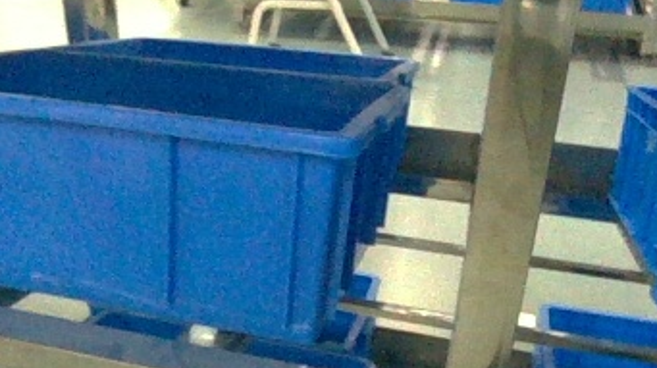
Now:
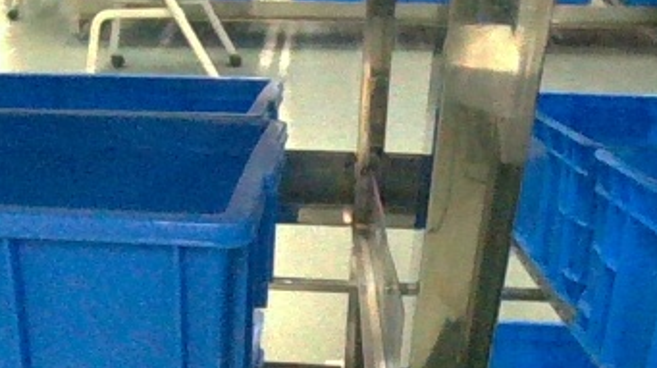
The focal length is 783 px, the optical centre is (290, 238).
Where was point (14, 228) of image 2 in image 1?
[173, 128]
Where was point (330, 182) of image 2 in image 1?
[455, 159]
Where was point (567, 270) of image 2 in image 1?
out of view
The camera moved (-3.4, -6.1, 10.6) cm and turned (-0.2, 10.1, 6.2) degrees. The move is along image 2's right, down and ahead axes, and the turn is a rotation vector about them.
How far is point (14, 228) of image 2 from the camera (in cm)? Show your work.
Match in image 1: (173, 128)
Lens distortion: small
Corrected for the turn = (173, 128) rotated by (0.2, -10.1, -6.2) degrees = (15, 142)
Disparity in y = 142 - 228 = -86 px
Pixels from centre = 142 - 238 = -96 px
Depth = (focal length * move down - pixels from centre * move ahead) / disparity = (783 * (-6.1) - (-96) * 10.6) / (-86) = (-4776.3 - (-1017.6)) / (-86) = -3758.7 / (-86) = 43.7 cm
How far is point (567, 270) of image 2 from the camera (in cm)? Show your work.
Match in image 1: out of view, so can't triangulate
Depth ~ 73.0 cm
